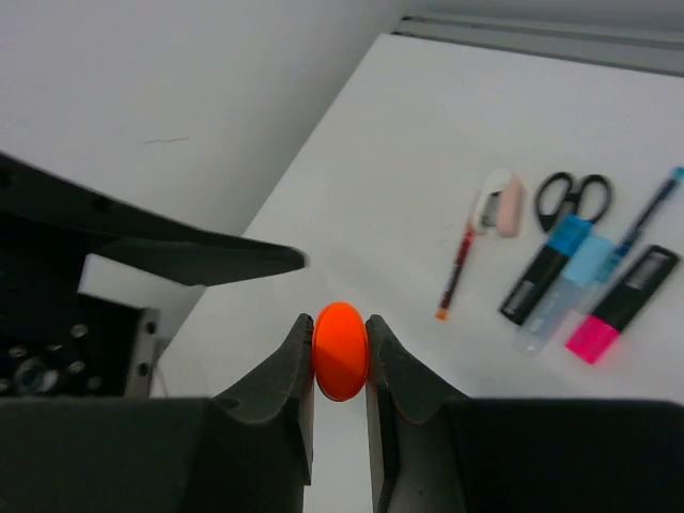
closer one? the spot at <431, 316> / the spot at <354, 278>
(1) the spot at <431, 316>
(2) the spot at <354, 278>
(1) the spot at <431, 316>
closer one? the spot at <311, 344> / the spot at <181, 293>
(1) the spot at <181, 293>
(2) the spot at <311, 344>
(2) the spot at <311, 344>
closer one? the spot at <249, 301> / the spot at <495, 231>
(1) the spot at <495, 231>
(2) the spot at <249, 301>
(1) the spot at <495, 231>
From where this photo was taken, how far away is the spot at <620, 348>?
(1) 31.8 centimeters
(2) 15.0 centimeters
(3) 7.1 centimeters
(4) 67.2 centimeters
(1) 31.8 centimeters
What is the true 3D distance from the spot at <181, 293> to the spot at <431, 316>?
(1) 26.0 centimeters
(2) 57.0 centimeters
(2) 57.0 centimeters
